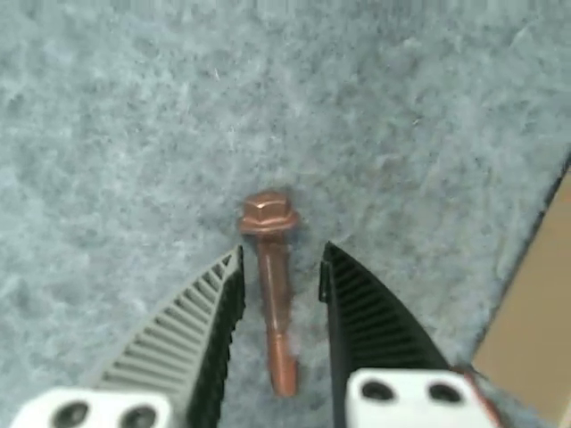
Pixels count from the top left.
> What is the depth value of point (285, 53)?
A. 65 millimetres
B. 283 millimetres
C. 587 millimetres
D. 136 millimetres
D.
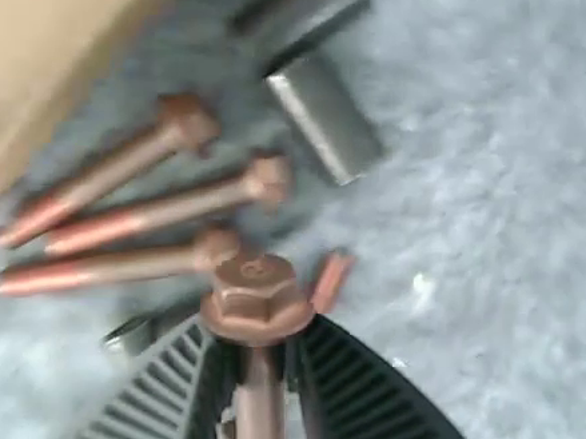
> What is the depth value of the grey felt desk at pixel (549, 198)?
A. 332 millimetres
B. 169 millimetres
B.
